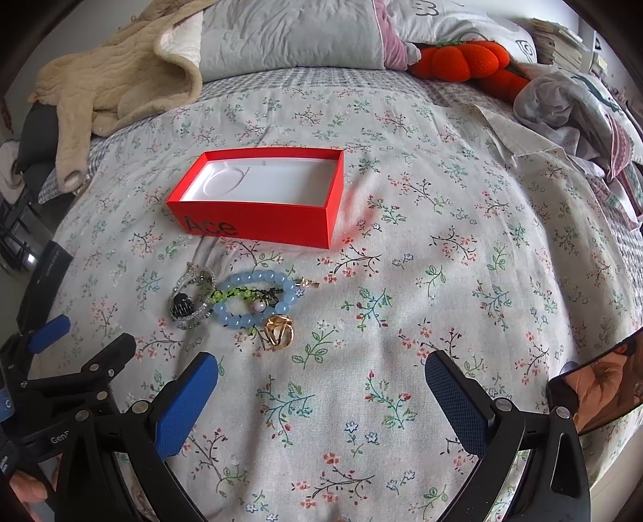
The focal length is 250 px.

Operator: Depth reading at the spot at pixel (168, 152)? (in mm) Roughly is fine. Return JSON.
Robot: {"result_mm": 397}
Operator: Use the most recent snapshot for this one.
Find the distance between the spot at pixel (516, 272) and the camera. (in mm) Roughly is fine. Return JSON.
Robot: {"result_mm": 213}
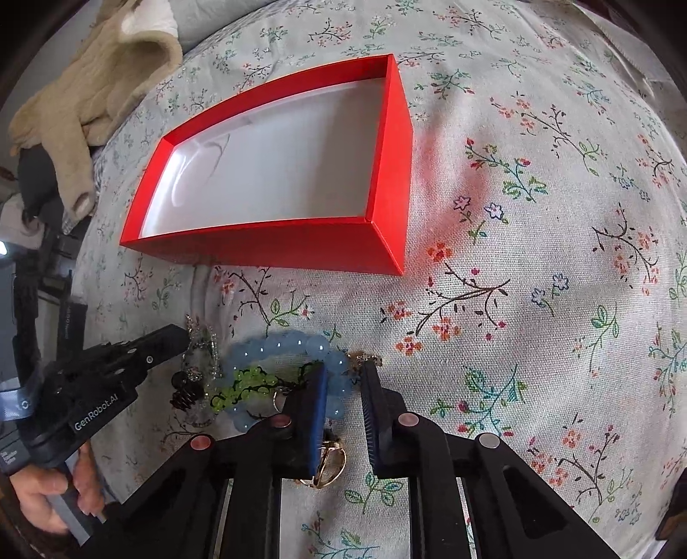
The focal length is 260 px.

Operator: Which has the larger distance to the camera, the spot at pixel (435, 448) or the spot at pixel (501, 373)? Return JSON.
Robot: {"result": "spot at pixel (501, 373)"}
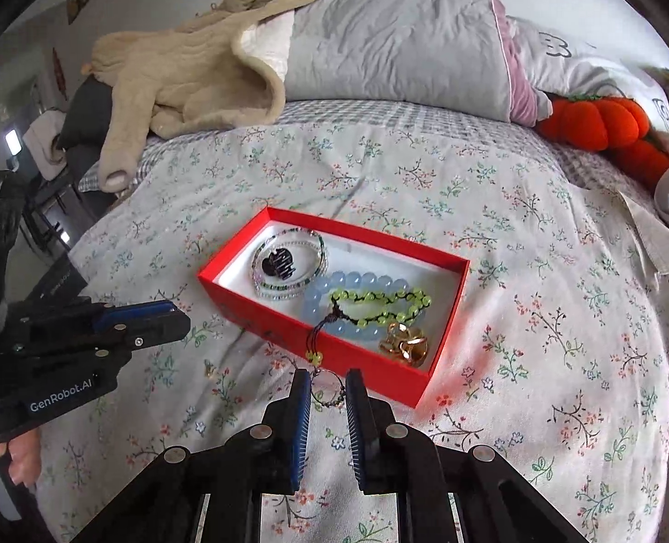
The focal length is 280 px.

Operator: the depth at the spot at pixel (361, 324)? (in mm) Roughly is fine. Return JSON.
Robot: {"result_mm": 156}
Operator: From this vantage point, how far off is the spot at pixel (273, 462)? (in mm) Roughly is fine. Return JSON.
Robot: {"result_mm": 62}
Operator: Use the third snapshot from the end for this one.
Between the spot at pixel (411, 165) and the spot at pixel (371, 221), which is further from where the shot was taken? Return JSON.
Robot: {"result": "spot at pixel (411, 165)"}
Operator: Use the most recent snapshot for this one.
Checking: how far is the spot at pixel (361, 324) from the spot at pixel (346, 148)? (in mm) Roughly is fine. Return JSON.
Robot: {"result_mm": 340}
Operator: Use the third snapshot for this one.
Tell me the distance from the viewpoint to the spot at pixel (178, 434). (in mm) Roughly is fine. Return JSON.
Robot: {"result_mm": 167}
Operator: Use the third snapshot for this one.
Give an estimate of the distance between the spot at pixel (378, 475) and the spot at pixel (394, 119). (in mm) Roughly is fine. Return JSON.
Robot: {"result_mm": 547}
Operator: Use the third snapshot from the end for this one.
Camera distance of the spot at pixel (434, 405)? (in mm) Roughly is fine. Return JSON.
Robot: {"result_mm": 163}
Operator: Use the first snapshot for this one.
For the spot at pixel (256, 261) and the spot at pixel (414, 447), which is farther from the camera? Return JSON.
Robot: {"result": "spot at pixel (256, 261)"}
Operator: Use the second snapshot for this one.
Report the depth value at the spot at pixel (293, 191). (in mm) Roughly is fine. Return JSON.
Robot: {"result_mm": 103}
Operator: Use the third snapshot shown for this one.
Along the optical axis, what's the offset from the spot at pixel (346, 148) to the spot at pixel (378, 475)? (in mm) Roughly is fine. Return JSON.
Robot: {"result_mm": -354}
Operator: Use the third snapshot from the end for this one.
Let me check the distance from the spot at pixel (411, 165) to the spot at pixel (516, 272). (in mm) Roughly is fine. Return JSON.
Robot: {"result_mm": 193}
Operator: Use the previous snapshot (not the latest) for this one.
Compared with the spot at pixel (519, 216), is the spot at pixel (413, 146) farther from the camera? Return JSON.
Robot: {"result": true}
